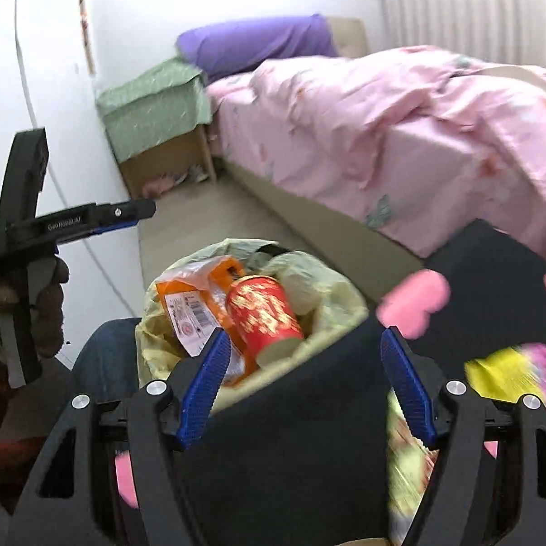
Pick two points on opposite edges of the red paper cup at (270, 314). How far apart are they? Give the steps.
Real size ~ 5.7 cm
Endpoints: (237, 330), (289, 306)
Apparent size = sqrt((289 - 237)**2 + (330 - 306)**2) = 57 px
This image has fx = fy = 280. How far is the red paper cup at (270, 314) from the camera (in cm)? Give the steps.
Depth = focal length * real size / apparent size = 280 * 5.7 / 57 = 28.0 cm
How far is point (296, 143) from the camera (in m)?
0.816
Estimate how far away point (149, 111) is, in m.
1.221
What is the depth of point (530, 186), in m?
0.293
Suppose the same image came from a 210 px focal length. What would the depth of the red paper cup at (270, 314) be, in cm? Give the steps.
Depth = focal length * real size / apparent size = 210 * 5.7 / 57 = 21.0 cm
